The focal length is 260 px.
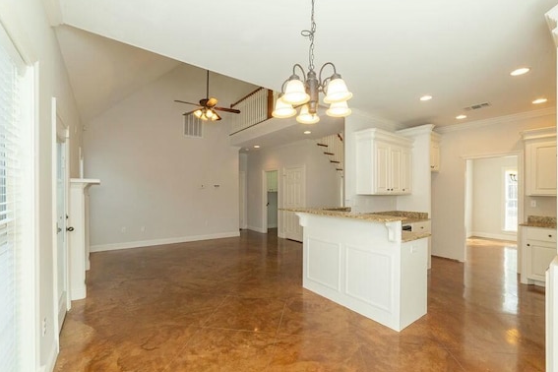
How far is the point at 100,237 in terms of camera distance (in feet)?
19.7

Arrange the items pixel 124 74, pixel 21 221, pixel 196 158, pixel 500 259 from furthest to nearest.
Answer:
1. pixel 196 158
2. pixel 500 259
3. pixel 124 74
4. pixel 21 221

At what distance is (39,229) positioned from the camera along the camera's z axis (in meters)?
1.75

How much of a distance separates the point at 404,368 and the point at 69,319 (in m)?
3.38

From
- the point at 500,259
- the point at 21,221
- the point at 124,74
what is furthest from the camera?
the point at 500,259

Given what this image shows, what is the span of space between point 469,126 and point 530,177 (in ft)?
4.65

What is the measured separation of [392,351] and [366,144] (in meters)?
3.11

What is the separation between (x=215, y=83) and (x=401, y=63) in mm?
5803

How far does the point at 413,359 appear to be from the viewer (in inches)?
85.7

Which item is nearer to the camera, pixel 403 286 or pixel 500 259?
pixel 403 286

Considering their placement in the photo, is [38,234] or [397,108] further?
[397,108]

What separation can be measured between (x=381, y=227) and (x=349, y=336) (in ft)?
3.76

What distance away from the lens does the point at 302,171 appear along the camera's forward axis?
23.9ft

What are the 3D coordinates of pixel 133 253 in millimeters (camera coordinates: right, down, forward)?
(-3189, 1480, 5759)

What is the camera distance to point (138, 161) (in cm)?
646

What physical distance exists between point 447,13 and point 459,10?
8 centimetres

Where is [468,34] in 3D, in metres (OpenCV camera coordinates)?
(1.69, -1.34, 2.37)

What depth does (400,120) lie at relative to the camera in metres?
5.15

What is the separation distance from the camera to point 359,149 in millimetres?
4553

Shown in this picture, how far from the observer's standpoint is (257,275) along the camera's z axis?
4.37 metres

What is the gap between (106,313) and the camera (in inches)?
118

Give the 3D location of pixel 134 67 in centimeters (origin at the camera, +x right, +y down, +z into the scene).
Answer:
(-220, -180, 407)

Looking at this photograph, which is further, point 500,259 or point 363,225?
point 500,259
